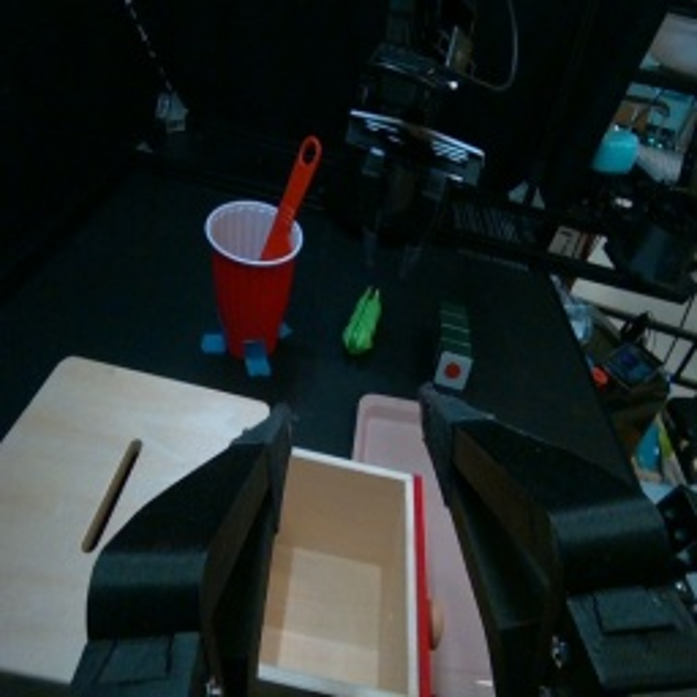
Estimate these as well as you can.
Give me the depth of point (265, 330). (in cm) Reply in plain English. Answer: Close to 41.7 centimeters.
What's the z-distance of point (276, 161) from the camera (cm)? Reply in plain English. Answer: About 74.2 centimeters.
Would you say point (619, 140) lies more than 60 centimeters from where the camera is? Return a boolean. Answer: true
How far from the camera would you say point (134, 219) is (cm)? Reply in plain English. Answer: I'd estimate 56.0 centimeters.
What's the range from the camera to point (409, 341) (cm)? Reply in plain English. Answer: Roughly 50.8 centimeters.
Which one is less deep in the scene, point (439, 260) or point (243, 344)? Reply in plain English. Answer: Point (243, 344) sits closer.
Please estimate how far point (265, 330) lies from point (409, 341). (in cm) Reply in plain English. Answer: It comes to 17.8 centimeters.
